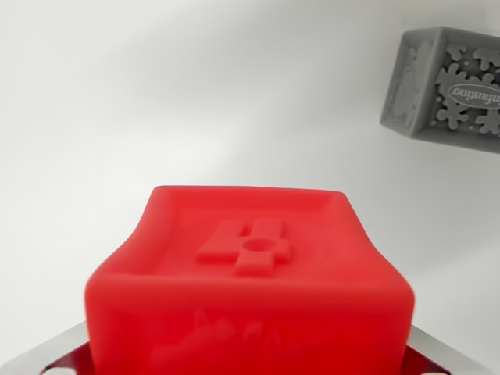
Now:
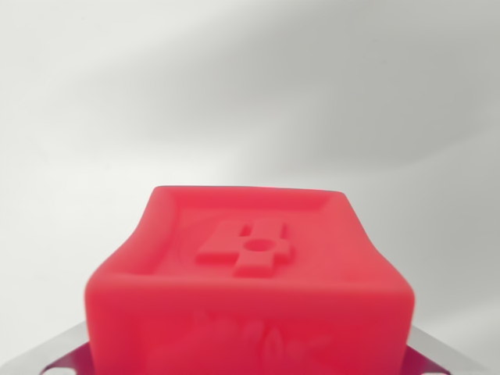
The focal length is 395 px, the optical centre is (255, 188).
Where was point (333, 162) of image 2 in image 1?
hidden
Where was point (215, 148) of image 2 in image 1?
[89, 198]
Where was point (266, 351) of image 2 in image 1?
moved
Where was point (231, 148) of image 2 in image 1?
[102, 196]
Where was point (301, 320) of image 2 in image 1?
moved
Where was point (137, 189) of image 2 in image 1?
[34, 237]
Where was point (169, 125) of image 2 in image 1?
[49, 184]
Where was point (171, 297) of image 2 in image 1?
moved
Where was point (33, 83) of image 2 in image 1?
out of view
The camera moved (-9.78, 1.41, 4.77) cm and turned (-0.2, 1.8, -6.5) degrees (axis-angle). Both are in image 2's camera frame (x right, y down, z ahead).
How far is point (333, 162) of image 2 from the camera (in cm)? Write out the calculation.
Match in image 1: hidden, so can't triangulate
Depth: about 21.7 cm
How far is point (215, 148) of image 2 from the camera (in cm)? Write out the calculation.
Match in image 1: (89, 198)
Lens distortion: small
Without the rotation = (89, 198) rotated by (0.2, -1.8, 6.5) degrees = (74, 177)
Disparity in x = 74 - 215 = -141 px
Pixels from centre = 74 - 255 = -181 px
Depth = (focal length * move right - pixels from centre * move ahead) / disparity = (395 * (-9.78) - (-181) * 4.77) / (-141) = (-3863.1 - (-863.37)) / (-141) = -2999.73 / (-141) = 21.3 cm
